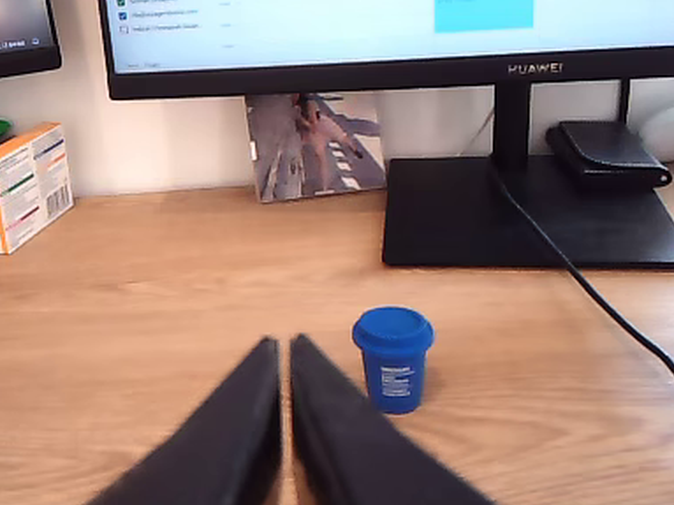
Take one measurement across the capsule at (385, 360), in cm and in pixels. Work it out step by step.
Physical size ≈ 2.8 cm
Edges: (363, 360), (426, 360)
Size in the image = 426 − 363 = 63 px
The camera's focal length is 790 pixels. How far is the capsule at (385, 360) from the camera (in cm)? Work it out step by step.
Depth = focal length × physical size / size in the image = 790 × 2.8 / 63 = 35.1 cm
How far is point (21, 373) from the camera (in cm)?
43.1
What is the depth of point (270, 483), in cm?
10.8
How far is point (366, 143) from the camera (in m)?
0.603
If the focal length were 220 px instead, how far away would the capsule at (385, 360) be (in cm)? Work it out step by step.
Depth = focal length × physical size / size in the image = 220 × 2.8 / 63 = 9.8 cm
